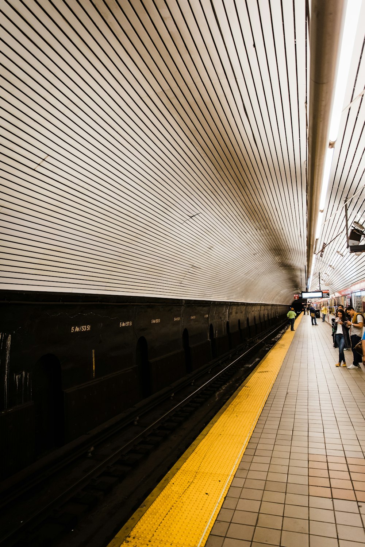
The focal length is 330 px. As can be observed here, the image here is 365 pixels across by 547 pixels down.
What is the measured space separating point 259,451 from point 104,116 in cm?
463

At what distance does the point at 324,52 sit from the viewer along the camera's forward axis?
2.35m

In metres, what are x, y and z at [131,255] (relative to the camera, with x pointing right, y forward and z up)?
(-1.15, 7.42, 0.40)

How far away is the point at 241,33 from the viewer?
3609 millimetres

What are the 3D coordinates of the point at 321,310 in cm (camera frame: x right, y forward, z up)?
(1471, 3506, -397)

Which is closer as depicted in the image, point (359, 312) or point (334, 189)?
point (334, 189)

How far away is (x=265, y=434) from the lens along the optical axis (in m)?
4.54

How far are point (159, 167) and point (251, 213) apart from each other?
4.47 meters

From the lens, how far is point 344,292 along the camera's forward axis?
15.2m

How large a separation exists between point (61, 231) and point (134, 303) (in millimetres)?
3096

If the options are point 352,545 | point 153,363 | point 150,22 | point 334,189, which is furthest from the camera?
point 153,363

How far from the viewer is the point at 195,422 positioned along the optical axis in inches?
243

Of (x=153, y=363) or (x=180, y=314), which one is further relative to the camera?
(x=180, y=314)

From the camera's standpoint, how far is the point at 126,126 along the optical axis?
15.2ft

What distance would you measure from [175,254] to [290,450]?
6022 mm

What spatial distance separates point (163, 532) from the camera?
2627 mm

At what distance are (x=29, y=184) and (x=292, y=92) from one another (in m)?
3.71

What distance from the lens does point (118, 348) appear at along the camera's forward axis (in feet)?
23.8

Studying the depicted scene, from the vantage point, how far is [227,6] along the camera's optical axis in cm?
329

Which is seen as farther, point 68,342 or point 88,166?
point 68,342

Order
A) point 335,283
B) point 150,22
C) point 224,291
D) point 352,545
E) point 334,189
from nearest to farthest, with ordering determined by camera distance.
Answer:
point 352,545, point 150,22, point 334,189, point 224,291, point 335,283

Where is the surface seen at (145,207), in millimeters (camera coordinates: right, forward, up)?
(-740, 6594, 1323)

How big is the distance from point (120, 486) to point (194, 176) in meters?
5.33
